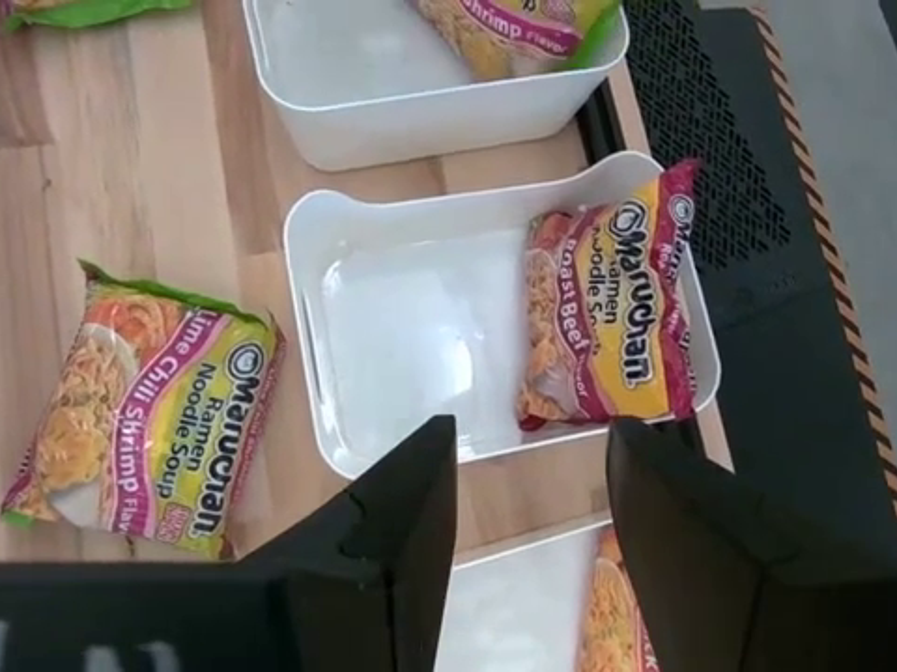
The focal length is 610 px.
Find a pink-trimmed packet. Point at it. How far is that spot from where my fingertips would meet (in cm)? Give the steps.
Where the fingertips would meet: pixel (536, 442), depth: about 10.9 cm
Pink-trimmed packet: pixel (608, 318), depth: about 29.0 cm
Ahead = object depth - fingertip depth = 29.0 - 10.9 = 18.1 cm
Right of the fingertips: about 5.2 cm
Down from the fingertips: about -2.9 cm
Total distance = sqrt(ahead^2 + right^2 + down^2) = sqrt(18.1^2 + 5.2^2 + (-2.9)^2) = 19.1 cm
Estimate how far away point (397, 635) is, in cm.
6.4
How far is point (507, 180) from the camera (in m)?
0.388
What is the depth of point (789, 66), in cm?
147.5
